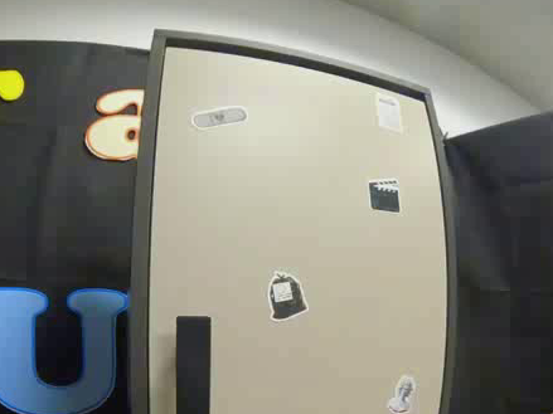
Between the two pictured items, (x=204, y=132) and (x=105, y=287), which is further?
(x=105, y=287)

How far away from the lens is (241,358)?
13.61 inches

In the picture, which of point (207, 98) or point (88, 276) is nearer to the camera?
point (207, 98)

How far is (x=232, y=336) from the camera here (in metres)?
0.349

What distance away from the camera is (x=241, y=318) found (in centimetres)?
35.7

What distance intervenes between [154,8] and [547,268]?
1.590 m

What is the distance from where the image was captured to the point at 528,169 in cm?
126.0

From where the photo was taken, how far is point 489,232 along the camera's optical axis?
1.345m

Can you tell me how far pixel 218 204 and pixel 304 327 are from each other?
0.160m

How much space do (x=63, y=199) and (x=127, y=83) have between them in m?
0.387

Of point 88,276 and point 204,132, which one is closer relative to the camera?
point 204,132

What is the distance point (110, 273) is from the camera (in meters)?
0.763

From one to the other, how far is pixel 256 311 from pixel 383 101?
0.356 metres

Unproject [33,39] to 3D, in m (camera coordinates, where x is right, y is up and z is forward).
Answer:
(-0.591, 0.555, 0.847)

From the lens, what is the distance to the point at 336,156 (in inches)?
17.86

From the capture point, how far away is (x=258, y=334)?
359 mm

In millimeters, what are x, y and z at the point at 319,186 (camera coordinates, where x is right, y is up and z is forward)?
(46, 25, 431)

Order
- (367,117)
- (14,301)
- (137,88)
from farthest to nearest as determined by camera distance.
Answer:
(137,88)
(14,301)
(367,117)

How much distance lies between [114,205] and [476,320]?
4.107ft

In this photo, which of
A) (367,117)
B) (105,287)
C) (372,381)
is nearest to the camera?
(372,381)

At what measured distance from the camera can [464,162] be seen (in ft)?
4.776

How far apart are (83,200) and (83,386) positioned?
0.444 m

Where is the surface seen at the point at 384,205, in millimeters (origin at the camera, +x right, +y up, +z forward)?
(125, 6, 459)
